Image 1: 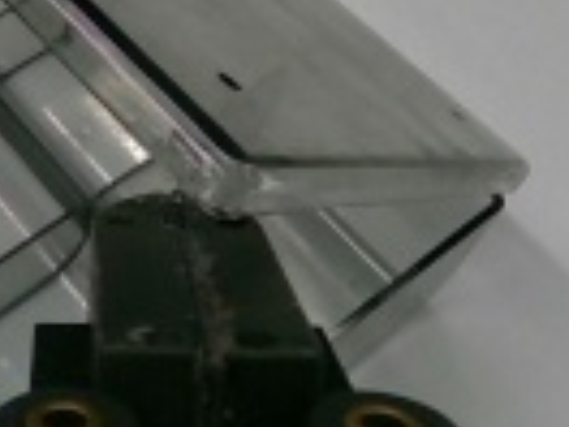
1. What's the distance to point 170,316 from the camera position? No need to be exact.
about 0.08 m
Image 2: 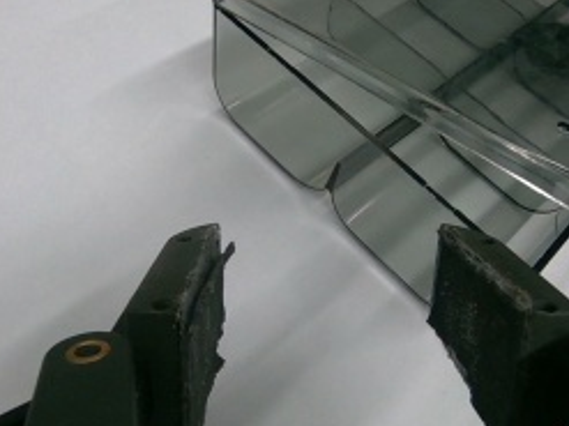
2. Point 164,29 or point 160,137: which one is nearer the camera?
point 160,137
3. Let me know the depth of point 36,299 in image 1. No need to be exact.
about 0.22 m
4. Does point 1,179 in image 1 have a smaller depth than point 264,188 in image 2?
no
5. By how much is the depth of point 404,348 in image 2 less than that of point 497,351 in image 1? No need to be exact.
0.08 m
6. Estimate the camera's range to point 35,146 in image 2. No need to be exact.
about 0.17 m
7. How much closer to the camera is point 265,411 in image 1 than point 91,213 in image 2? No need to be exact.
0.09 m
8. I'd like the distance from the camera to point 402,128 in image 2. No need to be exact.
about 0.20 m
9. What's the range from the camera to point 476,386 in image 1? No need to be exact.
about 0.23 m
